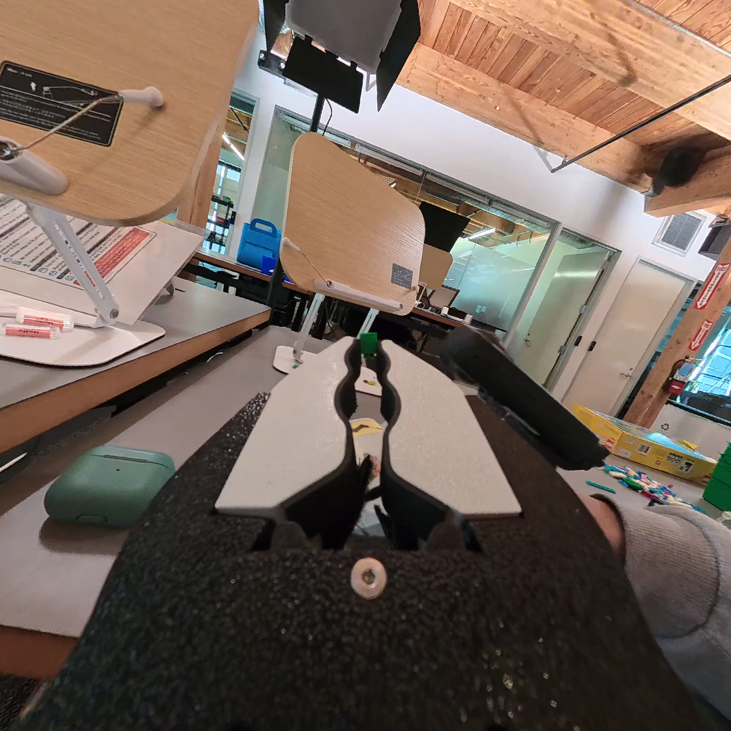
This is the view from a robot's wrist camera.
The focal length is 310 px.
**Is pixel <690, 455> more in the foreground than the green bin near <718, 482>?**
no

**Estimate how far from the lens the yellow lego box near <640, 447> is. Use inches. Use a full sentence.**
The estimated depth of the yellow lego box near <640, 447> from the camera is 28.8 in.

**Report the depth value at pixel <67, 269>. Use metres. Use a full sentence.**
Along the camera's viewing axis, pixel <67, 269> is 0.349 m out.

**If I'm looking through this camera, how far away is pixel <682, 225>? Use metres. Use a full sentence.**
Pixel <682, 225> lies at roughly 3.992 m from the camera.

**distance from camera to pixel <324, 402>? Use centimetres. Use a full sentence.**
The camera sees pixel <324, 402> at a depth of 9.1 cm.

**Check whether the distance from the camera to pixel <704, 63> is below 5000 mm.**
yes

